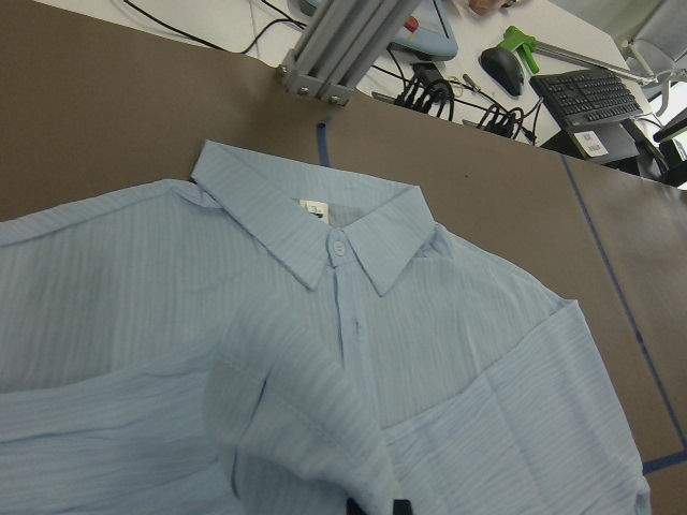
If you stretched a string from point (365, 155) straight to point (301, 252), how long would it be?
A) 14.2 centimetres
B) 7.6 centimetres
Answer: A
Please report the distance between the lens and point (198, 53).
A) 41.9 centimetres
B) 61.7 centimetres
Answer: A
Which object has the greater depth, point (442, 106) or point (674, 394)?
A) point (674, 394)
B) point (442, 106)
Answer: B
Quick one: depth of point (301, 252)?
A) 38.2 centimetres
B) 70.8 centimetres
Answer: A
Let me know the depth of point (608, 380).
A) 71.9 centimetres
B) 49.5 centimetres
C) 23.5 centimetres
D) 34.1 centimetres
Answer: B
